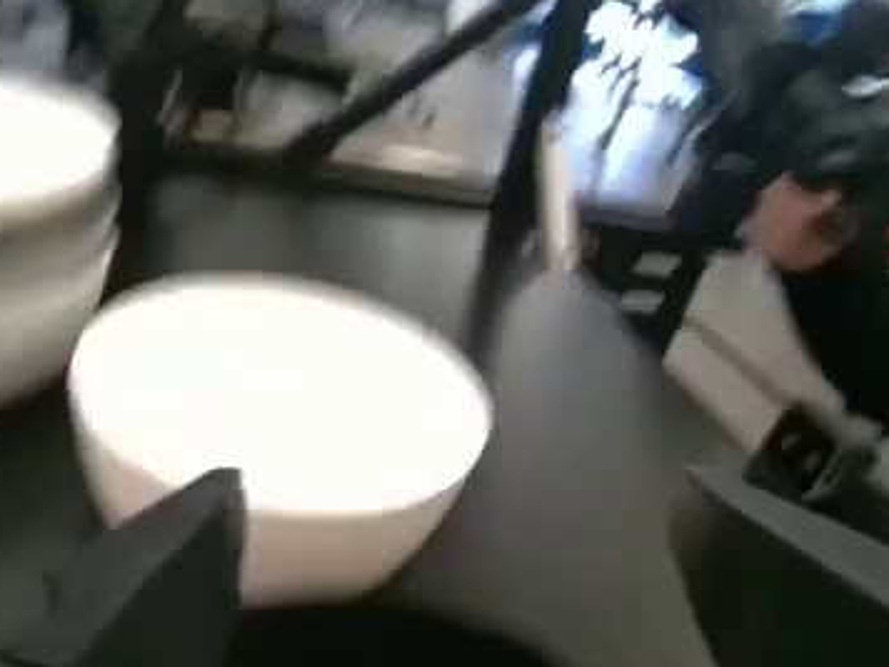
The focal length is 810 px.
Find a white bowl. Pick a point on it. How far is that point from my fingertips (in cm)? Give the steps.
Where the fingertips would meet: at (463, 509), depth ≈ 11.0 cm
White bowl: at (258, 373), depth ≈ 38.7 cm
Forward = object depth - fingertip depth = 38.7 - 11.0 = 27.7 cm
Right of the fingertips ≈ -7.2 cm
Down from the fingertips ≈ -1.6 cm
Straight-line distance = sqrt(forward^2 + right^2 + down^2) = sqrt(27.7^2 + (-7.2)^2 + (-1.6)^2) = 28.7 cm
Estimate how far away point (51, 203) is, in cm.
31.3
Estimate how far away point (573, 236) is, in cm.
75.0
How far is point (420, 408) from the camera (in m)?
0.374
